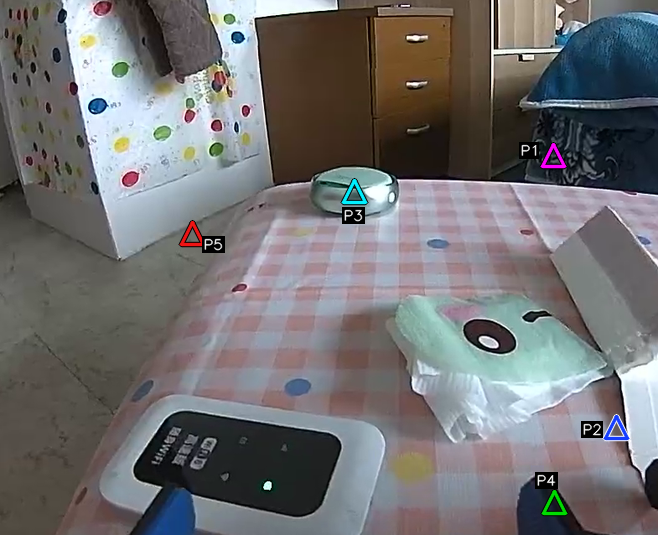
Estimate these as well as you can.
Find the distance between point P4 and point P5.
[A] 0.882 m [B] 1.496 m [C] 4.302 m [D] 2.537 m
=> B
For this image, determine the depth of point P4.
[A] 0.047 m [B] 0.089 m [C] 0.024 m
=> B
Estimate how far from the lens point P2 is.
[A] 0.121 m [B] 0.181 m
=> B
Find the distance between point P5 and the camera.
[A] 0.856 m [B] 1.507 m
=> B
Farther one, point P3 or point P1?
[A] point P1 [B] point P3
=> A
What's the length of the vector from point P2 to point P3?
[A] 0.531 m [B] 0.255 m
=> B
